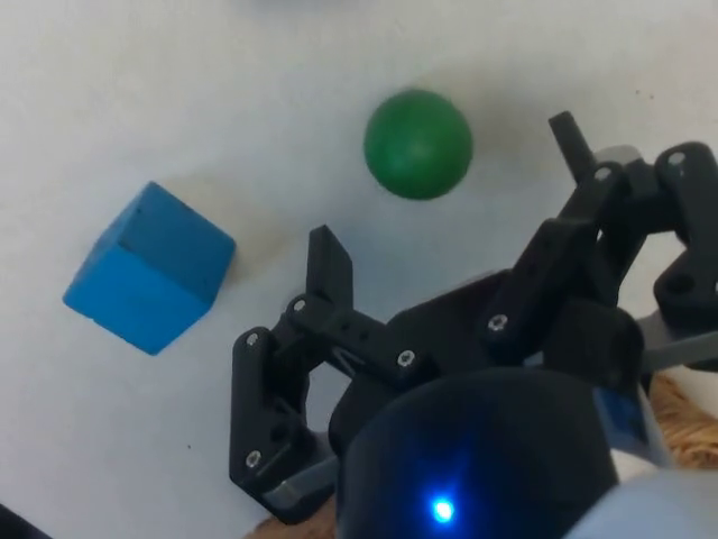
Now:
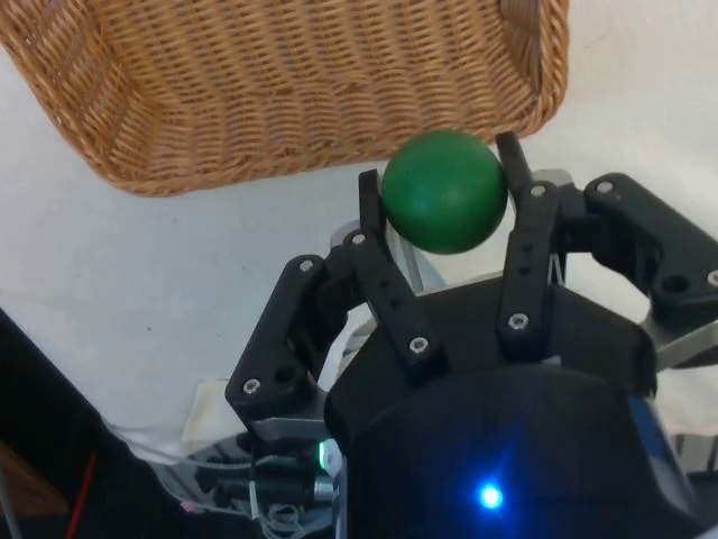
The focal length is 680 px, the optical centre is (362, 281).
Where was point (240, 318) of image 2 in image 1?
out of view
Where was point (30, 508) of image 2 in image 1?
out of view
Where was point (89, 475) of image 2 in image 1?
out of view
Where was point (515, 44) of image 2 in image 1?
out of view
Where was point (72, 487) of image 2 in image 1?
out of view
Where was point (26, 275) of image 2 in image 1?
out of view
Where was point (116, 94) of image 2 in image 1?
out of view
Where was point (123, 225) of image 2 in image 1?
out of view
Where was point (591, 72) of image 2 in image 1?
out of view
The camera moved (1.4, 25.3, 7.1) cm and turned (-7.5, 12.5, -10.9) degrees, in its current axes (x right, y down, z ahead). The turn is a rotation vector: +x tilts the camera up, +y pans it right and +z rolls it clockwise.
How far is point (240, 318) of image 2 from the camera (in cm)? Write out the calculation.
Match in image 1: out of view, so can't triangulate
Estimated depth ≈ 63.3 cm
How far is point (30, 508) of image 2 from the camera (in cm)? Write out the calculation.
Match in image 1: out of view, so can't triangulate
Estimated depth ≈ 99.0 cm
